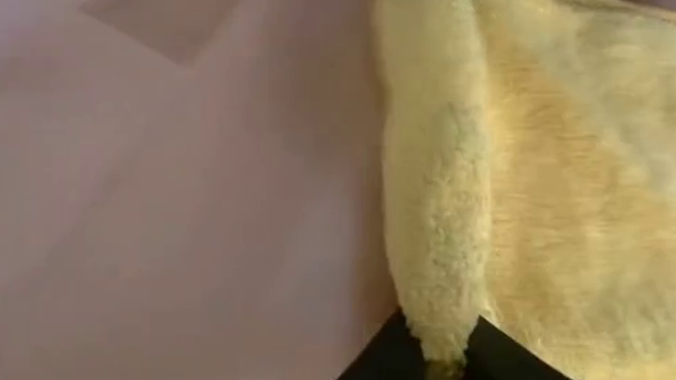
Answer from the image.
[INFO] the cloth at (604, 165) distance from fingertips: 0.087 meters
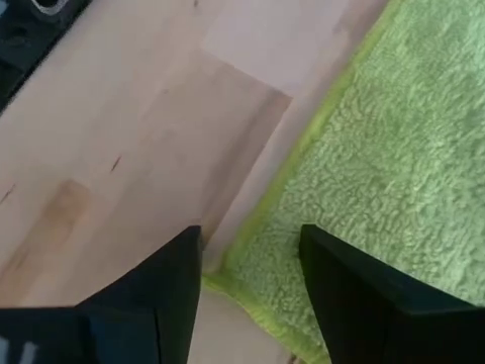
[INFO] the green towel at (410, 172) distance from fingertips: 0.061 meters
